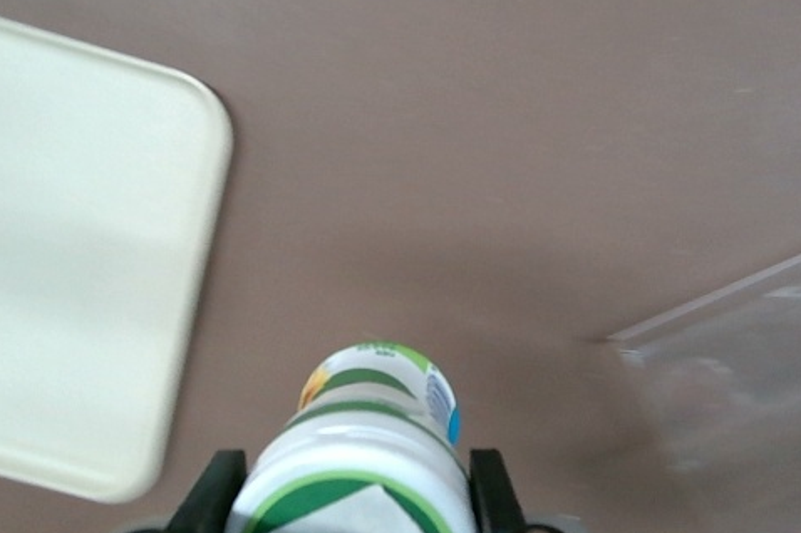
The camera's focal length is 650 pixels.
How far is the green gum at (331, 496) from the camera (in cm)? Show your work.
Actual size ≈ 4.6 cm
Endpoints: (238, 496), (470, 496)
Size in the image = 470 − 238 = 232 px
Depth = focal length × actual size / size in the image = 650 × 4.6 / 232 = 12.9 cm
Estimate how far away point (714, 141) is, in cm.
36.4
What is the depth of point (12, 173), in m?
0.37
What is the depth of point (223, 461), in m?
0.14
